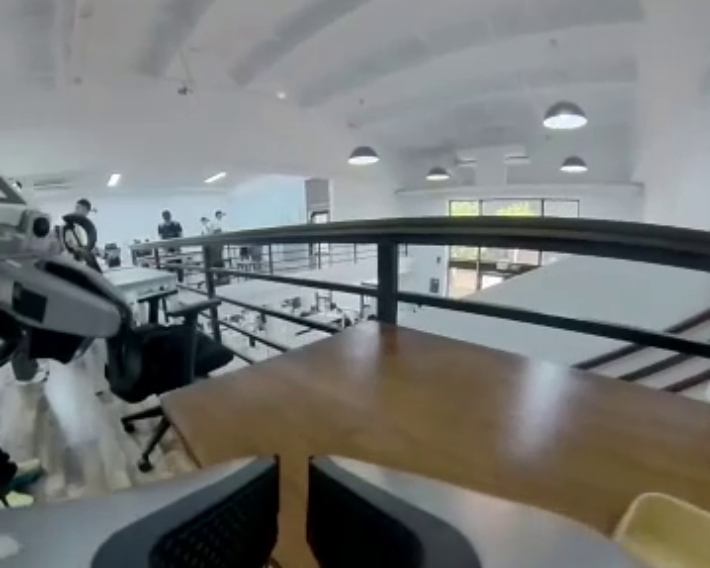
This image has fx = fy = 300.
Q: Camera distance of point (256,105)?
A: Roughly 15.3 feet
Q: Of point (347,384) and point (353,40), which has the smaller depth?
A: Point (347,384)
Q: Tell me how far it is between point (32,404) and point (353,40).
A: Roughly 17.3 feet
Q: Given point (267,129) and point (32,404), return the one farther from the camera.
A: Point (267,129)
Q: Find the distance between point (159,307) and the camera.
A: Roughly 4.5 feet
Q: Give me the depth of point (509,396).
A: Roughly 1.5 feet
